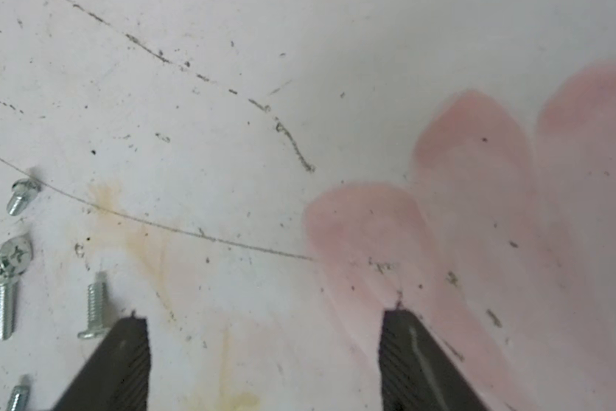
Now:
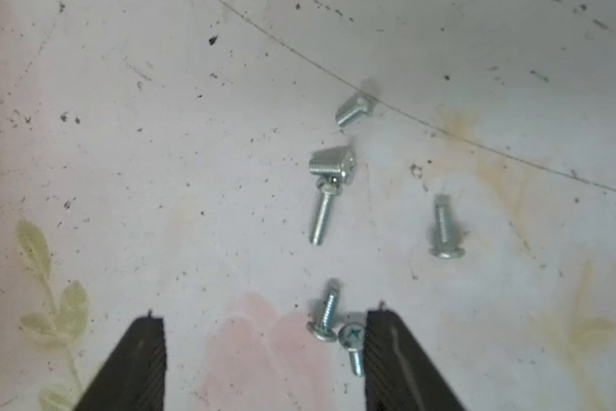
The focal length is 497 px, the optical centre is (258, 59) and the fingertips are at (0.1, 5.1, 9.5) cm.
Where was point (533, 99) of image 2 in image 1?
[161, 162]
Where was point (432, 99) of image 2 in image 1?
[85, 175]
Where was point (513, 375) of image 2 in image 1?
out of view
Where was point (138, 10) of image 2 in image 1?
out of view
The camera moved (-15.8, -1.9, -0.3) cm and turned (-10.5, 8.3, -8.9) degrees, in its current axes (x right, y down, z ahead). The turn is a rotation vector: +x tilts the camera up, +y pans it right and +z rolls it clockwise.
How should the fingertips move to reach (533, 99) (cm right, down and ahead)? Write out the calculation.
Match in image 1: (161, 162)
Lens distortion: small
Corrected for the turn = (161, 162) rotated by (10.5, -8.3, 8.9) degrees = (78, 50)
Disparity in x = 78 − 533 = -455 px
Pixels from centre = 78 − 258 = -180 px
Depth = (focal length × move right − pixels from centre × move ahead) ÷ disparity = (497 × (-15.8) − (-180) × (-0.3)) ÷ (-455) = (-7852.6 − 54) ÷ (-455) = -7906.6 ÷ (-455) = 17.4 cm
Right of the camera = (x − centre x) × depth ÷ focal length = (533 − 258) × 17.4 ÷ 497 = 9.6 cm
Down from the camera = (y − centre y) × depth ÷ focal length = (99 − 59) × 17.4 ÷ 497 = 1.4 cm
From the fingertips = (right, down, depth) − fingertips = (9.6, 1.4, 17.4) − (0.1, 5.1, 9.5) = (9.5, -3.7, 7.9) cm
Between the fingers? no
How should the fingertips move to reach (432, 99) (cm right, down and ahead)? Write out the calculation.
Match in image 1: (85, 175)
Lens distortion: small
Corrected for the turn = (85, 175) rotated by (10.5, -8.3, 8.9) degrees = (-6, 52)
Disparity in x = -6 − 432 = -438 px
Pixels from centre = -6 − 258 = -264 px
Depth = (focal length × move right − pixels from centre × move ahead) ÷ disparity = (497 × (-15.8) − (-264) × (-0.3)) ÷ (-438) = (-7852.6 − 79.2) ÷ (-438) = -7931.8 ÷ (-438) = 18.1 cm
Right of the camera ≈ 6.4 cm
Down from the camera ≈ 1.3 cm
From the fingertips = (right, down, depth) − fingertips = (6.4, 1.3, 18.1) − (0.1, 5.1, 9.5) = (6.3, -3.8, 8.6) cm
Between the fingers? no
